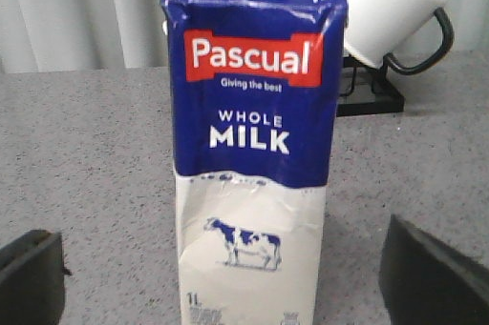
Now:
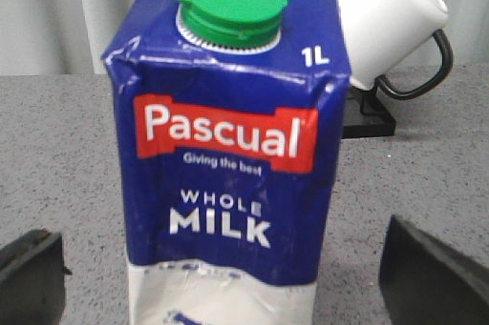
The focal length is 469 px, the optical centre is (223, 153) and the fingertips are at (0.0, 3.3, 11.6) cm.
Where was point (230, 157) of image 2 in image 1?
[257, 79]
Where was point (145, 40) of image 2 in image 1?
out of view
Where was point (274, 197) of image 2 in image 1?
[291, 109]
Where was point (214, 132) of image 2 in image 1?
[244, 58]
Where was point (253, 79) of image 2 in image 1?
[274, 12]
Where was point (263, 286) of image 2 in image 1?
[283, 189]
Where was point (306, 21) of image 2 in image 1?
out of view
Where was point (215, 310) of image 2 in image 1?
[245, 214]
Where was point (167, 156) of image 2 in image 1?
[208, 81]
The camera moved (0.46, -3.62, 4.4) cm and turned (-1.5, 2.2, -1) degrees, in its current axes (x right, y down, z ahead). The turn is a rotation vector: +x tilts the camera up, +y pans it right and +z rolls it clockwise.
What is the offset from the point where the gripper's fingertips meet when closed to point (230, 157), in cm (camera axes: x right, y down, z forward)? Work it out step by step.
Match in image 1: (257, 79)
Lens distortion: small
Corrected for the turn = (257, 79) rotated by (1.5, -2.2, 1) degrees = (240, 67)
Disparity in y = 67 - 157 = -90 px
Pixels from centre = 67 - 153 = -86 px
Depth = (focal length · move down - pixels from centre · move ahead) / disparity = (469 · (-3.62) - (-86) · 4.4) / (-90) = (-1697.78 - (-378.4)) / (-90) = -1319.38 / (-90) = 14.7 cm
Right of the camera = (x - centre x) · depth / focal length = (230 - 223) · 14.7 / 469 = 0.2 cm
Down from the camera = (y - centre y) · depth / focal length = (157 - 153) · 14.7 / 469 = 0.1 cm
From the fingertips = (right, down, depth) - fingertips = (0.2, 0.1, 14.7) - (0.0, 3.3, 11.6) = (0.2, -3.2, 3.1) cm
Between the fingers? no
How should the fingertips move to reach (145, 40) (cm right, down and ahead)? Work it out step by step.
Match in image 1: out of view, so can't triangulate
Estimated depth ≈ 13.8 cm
Right of the camera = (x - centre x) · depth / focal length = (145 - 223) · 13.8 / 469 = -2.3 cm
Down from the camera = (y - centre y) · depth / focal length = (40 - 153) · 13.8 / 469 = -3.3 cm
From the fingertips = (right, down, depth) - fingertips = (-2.3, -3.3, 13.8) - (0.0, 3.3, 11.6) = (-2.3, -6.6, 2.2) cm
Between the fingers? no
